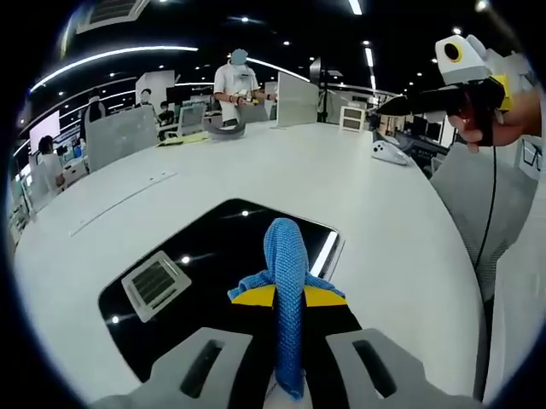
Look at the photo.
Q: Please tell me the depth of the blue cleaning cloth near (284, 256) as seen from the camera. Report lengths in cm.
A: 11.7
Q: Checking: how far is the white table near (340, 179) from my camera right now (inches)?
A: 13.5
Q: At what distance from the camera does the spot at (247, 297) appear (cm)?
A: 8.6
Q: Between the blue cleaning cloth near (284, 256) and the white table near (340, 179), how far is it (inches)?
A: 10.5
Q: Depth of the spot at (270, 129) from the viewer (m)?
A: 0.940
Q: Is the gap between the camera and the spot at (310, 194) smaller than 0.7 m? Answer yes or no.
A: yes
